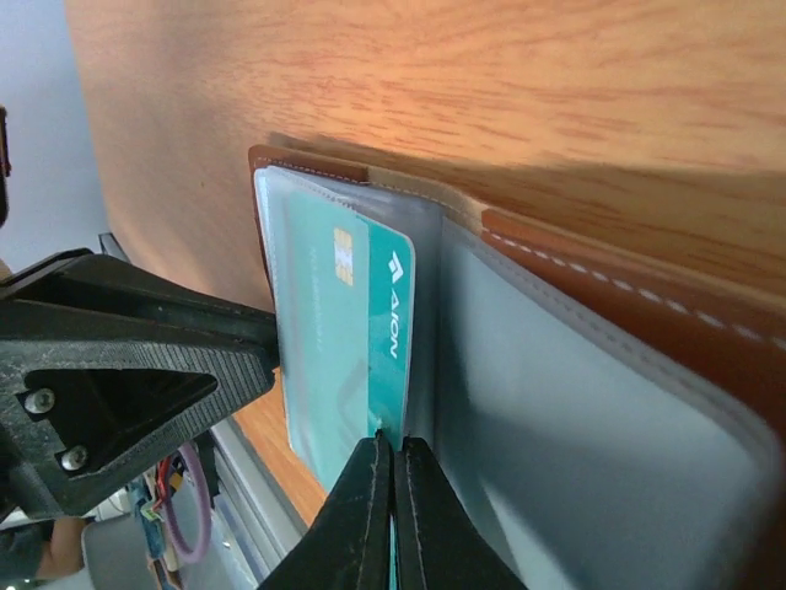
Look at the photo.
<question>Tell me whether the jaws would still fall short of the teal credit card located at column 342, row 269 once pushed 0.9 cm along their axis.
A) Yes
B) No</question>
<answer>A</answer>
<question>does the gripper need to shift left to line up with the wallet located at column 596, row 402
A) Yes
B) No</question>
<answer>B</answer>
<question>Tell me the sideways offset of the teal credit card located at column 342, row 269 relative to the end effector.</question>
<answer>Left: 0.011 m.</answer>
